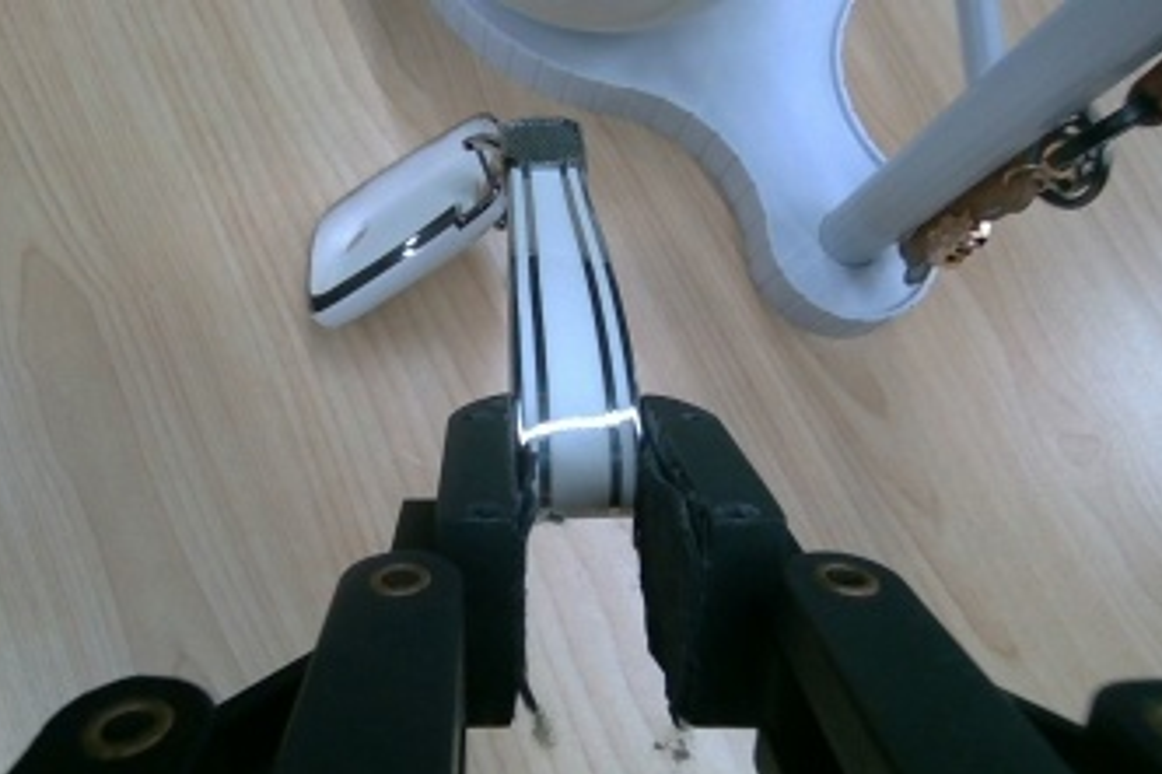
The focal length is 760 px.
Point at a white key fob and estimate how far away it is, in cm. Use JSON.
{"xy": [428, 204], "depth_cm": 20.2}
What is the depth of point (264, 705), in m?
0.065
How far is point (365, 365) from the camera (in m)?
0.228
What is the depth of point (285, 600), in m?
0.213
